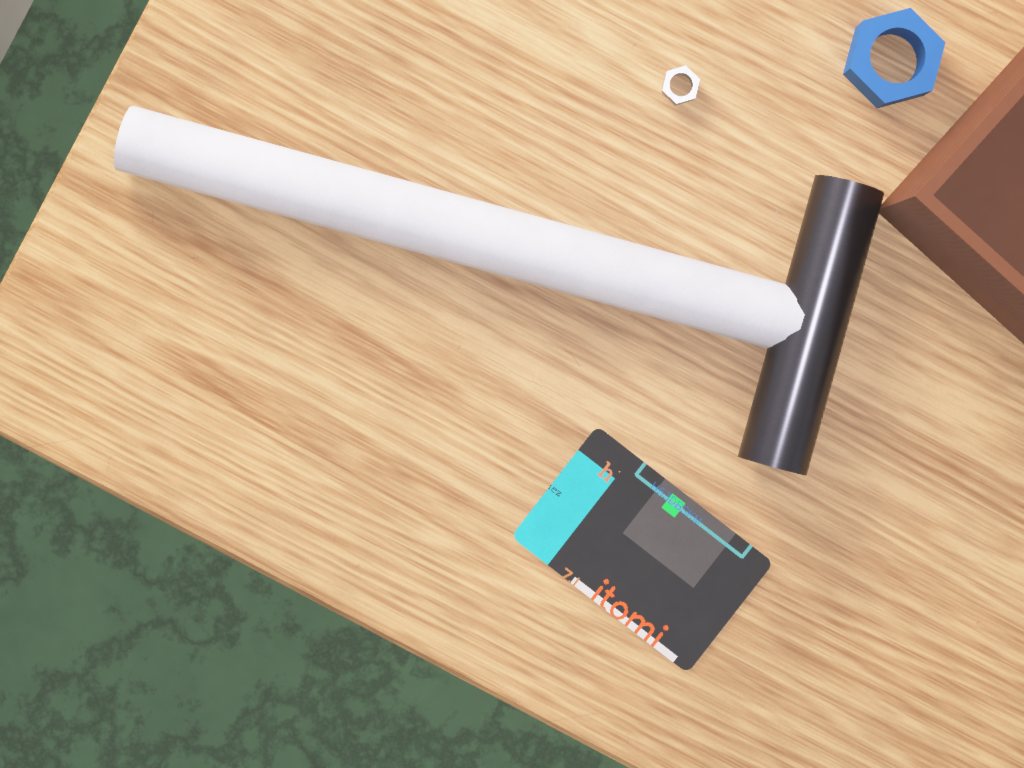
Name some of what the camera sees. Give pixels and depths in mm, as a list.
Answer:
- card (642, 549): 776 mm

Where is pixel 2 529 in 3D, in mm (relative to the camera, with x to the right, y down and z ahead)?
(-379, 108, 1505)

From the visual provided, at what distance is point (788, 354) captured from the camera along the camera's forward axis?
75.1 centimetres

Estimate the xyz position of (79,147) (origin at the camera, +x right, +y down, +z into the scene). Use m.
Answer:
(-0.166, -0.091, 0.774)

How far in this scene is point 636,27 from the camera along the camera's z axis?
773 millimetres

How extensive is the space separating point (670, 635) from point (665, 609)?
1.0 cm

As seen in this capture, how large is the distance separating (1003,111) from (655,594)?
22.3 cm

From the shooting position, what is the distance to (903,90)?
2.481 feet

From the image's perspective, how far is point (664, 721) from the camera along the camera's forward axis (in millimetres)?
778

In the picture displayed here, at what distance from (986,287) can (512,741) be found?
0.845 meters

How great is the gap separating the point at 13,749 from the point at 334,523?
0.822 meters

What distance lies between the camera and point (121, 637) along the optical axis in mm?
1506

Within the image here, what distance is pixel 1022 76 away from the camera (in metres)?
0.699

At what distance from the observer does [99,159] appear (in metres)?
0.774

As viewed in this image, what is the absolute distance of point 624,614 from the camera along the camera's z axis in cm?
77.6
